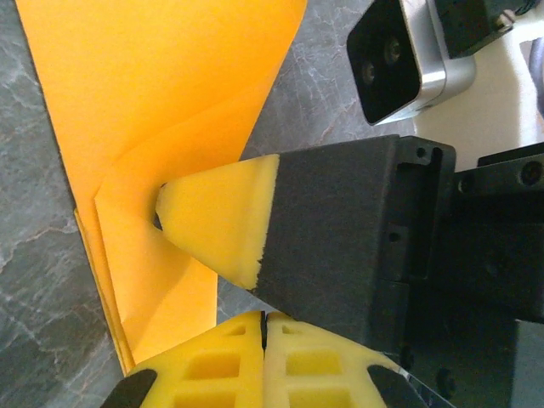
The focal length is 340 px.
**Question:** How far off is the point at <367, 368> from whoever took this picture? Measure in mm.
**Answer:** Maybe 62 millimetres.

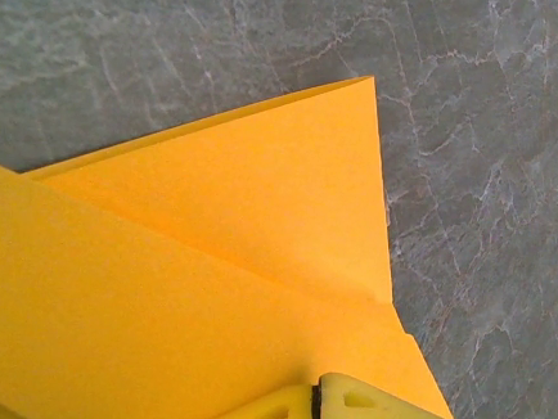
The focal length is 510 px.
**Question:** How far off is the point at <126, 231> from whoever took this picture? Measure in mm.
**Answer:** Maybe 69 millimetres.

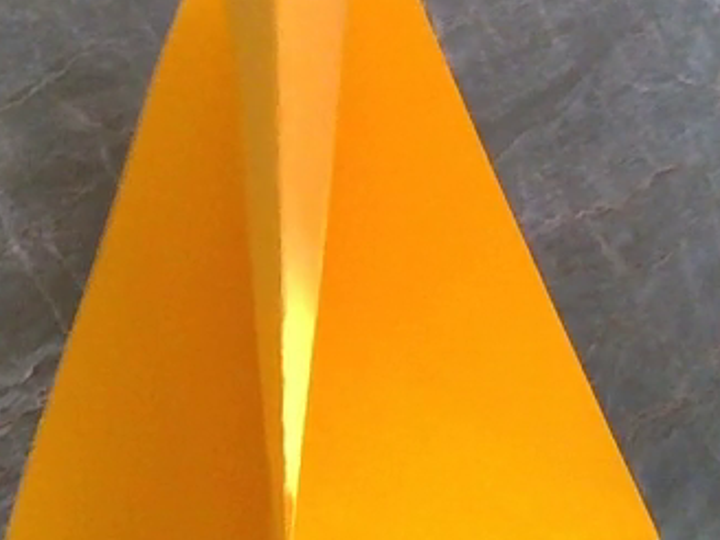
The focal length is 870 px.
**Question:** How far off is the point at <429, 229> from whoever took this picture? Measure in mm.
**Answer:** Maybe 122 millimetres.

